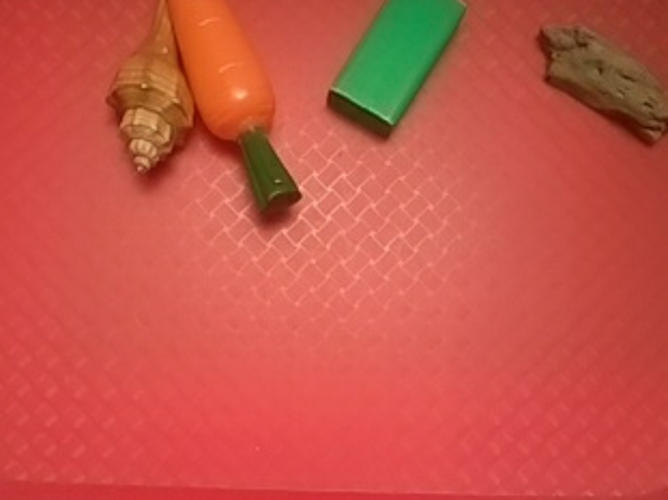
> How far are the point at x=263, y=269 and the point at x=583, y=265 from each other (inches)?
5.2
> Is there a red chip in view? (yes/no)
no
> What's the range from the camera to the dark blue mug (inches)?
can't see any dark blue mug
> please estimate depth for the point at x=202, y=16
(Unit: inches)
11.4
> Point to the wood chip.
x=611, y=80
